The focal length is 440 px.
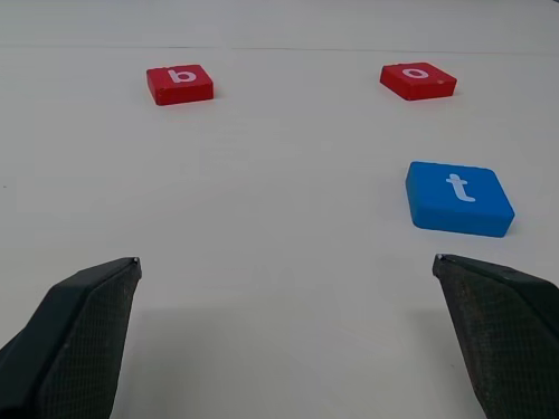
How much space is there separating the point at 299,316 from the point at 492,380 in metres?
0.059

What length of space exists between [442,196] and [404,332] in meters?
0.059

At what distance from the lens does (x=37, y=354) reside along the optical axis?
0.059 meters

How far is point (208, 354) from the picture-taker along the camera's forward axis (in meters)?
0.117

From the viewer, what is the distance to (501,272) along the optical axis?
87mm

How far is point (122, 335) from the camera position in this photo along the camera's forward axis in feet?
0.281

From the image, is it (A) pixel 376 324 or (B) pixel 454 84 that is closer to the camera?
(A) pixel 376 324

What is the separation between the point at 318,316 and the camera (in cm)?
13.1

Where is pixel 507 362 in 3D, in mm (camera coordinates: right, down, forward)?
(39, 27, 78)

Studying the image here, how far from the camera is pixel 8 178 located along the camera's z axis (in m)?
0.178

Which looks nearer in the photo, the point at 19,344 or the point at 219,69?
the point at 19,344

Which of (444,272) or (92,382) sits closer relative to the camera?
(92,382)

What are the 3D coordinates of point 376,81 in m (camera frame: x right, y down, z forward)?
(0.061, -0.082, 0.291)

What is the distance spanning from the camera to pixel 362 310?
0.439 ft

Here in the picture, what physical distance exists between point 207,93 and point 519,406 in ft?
0.703

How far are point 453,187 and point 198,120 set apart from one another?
13.2 centimetres

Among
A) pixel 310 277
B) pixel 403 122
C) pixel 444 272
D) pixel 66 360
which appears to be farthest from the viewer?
pixel 403 122

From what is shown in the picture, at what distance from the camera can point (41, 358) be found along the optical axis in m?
0.058

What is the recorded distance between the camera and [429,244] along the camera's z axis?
16.2cm

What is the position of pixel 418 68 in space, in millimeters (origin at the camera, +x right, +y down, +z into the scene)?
(84, -85, 278)

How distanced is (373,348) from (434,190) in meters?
0.070

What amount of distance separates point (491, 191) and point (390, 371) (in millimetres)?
86

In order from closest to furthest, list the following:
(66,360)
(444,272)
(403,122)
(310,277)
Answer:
(66,360)
(444,272)
(310,277)
(403,122)
